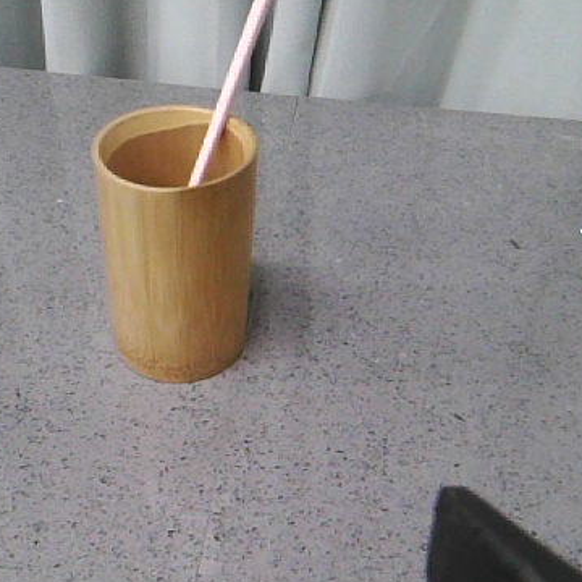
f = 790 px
In reality, the tan bamboo cup located at (178, 240) is 7.4 centimeters wide.
At its longest, the tan bamboo cup located at (178, 240) measures roughly 14.6 centimeters.
